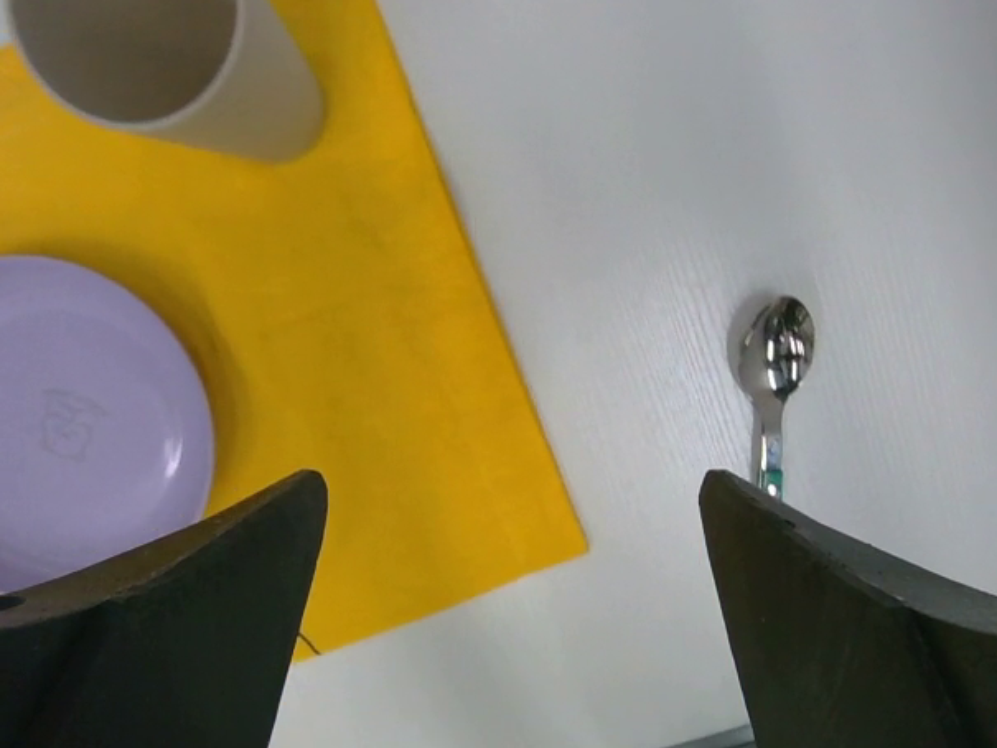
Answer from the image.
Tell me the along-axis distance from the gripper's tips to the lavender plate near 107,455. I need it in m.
0.135 m
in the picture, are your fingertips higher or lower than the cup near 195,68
lower
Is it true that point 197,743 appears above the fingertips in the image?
nope
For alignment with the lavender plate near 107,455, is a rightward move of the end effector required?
nope
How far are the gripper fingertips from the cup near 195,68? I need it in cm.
29.2 cm
